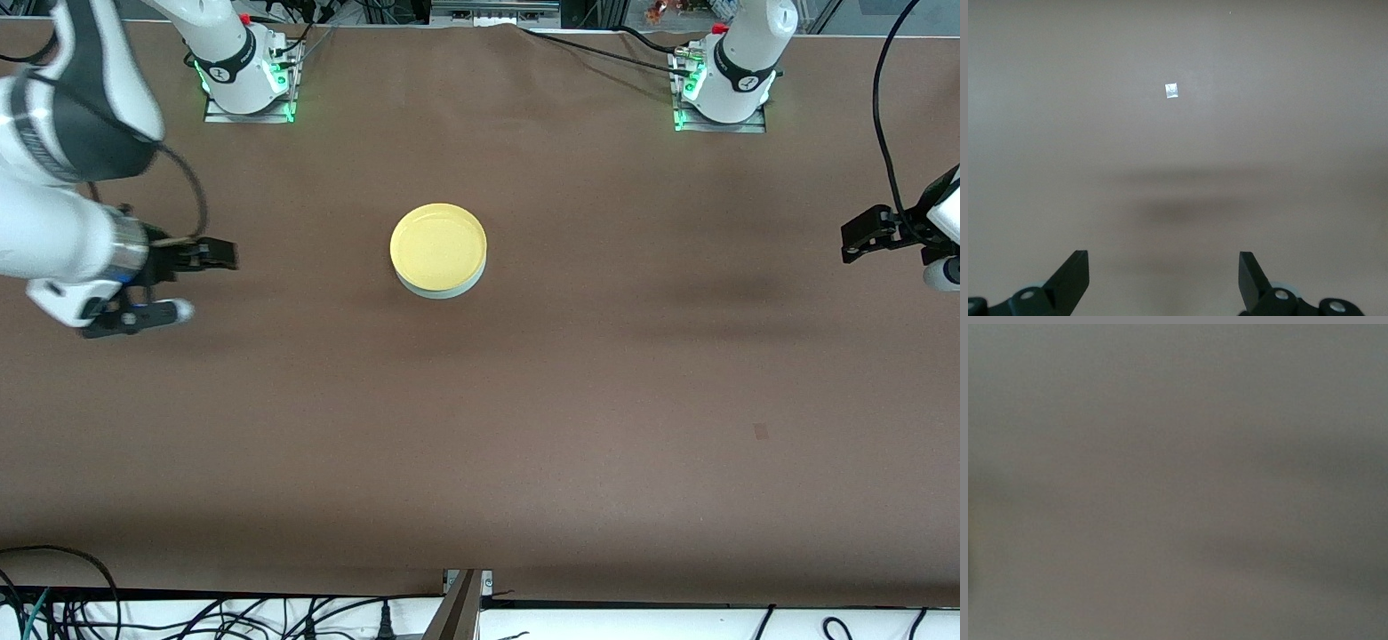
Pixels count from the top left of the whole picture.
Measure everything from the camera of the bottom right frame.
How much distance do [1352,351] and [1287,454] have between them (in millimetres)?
97

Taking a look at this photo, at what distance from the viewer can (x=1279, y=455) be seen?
43.0cm

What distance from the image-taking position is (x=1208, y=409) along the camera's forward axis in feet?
1.388

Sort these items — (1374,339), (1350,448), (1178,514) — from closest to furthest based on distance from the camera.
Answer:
(1374,339) < (1350,448) < (1178,514)

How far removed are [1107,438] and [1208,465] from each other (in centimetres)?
9.7

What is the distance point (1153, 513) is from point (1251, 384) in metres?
0.150

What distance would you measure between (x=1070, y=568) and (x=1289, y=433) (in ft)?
0.845

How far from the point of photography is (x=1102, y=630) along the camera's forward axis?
502mm

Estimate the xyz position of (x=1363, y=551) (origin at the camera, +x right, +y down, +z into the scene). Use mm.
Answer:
(177, 67, 450)

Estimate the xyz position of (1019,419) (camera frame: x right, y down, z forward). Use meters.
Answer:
(-0.150, -0.059, 0.440)

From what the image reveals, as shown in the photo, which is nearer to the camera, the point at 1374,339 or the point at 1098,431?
the point at 1374,339

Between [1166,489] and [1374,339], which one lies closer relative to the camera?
[1374,339]

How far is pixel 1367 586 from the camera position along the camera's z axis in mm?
461

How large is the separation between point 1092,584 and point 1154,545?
0.274ft

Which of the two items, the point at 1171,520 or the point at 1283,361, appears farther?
the point at 1171,520

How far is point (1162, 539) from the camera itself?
46.4 cm

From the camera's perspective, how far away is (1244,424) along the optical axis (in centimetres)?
42.4

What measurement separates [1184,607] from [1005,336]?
0.315 meters

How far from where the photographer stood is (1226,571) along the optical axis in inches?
18.44

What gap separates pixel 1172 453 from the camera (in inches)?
17.23

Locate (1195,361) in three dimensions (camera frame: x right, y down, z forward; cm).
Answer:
(1.4, -10.3, 41.3)

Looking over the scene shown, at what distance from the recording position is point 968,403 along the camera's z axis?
17.30 inches

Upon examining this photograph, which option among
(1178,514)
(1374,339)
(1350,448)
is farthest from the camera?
(1178,514)
